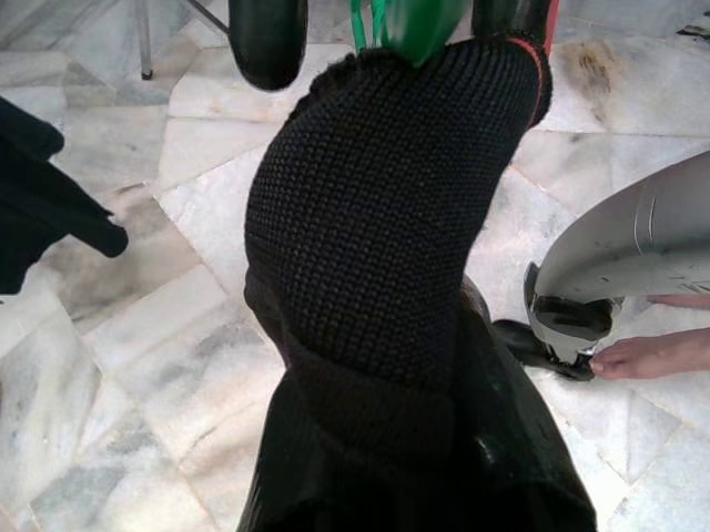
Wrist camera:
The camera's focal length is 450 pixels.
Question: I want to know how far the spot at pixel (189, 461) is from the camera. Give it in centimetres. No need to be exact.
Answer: ~82cm

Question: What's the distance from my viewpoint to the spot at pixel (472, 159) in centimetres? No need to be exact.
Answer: ~6cm

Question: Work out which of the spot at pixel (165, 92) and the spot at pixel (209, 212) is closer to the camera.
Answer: the spot at pixel (209, 212)

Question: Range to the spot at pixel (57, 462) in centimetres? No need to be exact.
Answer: ~87cm

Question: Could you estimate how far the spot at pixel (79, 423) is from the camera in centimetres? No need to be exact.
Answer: ~89cm

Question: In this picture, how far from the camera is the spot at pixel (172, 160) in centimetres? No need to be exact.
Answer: ~107cm

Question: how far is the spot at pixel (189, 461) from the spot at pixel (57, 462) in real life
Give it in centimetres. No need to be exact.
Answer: ~28cm

